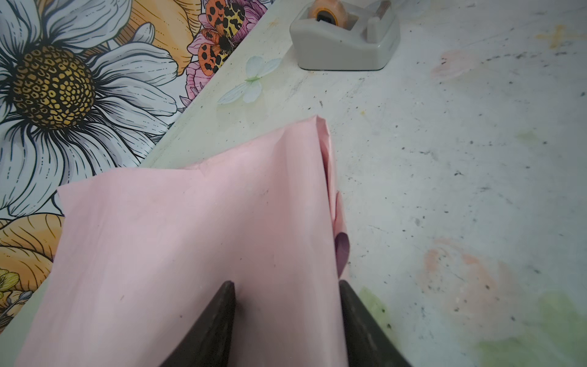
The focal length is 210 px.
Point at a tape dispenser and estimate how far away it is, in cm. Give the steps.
Location: (343, 36)
Edge pixels: (290, 35), (399, 35)
Apparent size = 399 - 290 = 109 px
True size ≈ 12.1 cm
Depth = focal length × true size / apparent size = 210 × 12.1 / 109 = 23.3 cm
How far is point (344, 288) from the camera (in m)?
0.085
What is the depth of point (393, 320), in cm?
12.5
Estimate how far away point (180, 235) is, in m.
0.121
